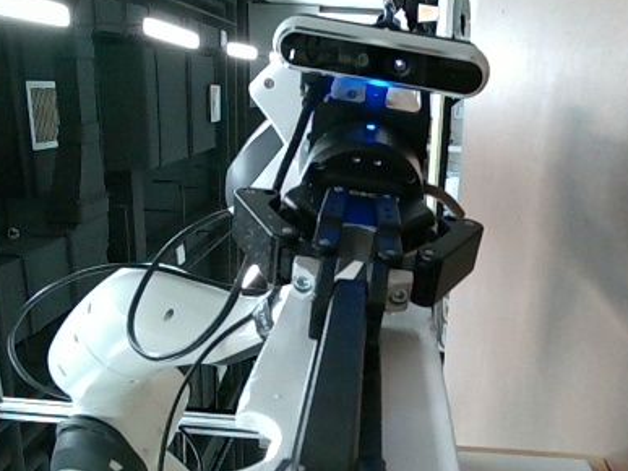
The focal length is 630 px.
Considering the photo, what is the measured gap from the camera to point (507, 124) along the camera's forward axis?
813 mm

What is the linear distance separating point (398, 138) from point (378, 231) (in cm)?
7.5

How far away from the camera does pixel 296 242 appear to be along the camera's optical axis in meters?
0.284

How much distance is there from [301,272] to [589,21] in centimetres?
35.4

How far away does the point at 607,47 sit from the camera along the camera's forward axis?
430 mm

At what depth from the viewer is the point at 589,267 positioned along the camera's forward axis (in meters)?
0.440

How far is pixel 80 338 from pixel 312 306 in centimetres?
39.1

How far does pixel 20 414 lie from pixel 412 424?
1736 millimetres

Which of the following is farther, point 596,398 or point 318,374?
point 596,398

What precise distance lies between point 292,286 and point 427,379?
73 mm

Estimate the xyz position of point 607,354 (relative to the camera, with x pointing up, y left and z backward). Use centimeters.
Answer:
(-7.8, -19.3, -39.3)

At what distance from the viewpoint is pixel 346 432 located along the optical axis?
14.9 centimetres

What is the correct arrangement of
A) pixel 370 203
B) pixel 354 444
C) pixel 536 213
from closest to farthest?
1. pixel 354 444
2. pixel 370 203
3. pixel 536 213

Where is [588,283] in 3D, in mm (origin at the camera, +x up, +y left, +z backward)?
(-35, -200, -441)

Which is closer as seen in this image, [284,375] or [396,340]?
[284,375]

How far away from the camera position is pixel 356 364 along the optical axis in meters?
0.179

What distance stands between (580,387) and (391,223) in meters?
0.262

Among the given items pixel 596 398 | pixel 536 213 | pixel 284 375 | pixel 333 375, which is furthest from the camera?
pixel 536 213

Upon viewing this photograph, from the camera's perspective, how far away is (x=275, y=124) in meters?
0.388

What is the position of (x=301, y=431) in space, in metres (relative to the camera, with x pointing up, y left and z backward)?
(-0.049, 0.003, -0.155)

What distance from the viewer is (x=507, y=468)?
365 millimetres

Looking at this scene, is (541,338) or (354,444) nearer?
(354,444)

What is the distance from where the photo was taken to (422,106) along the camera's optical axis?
327mm
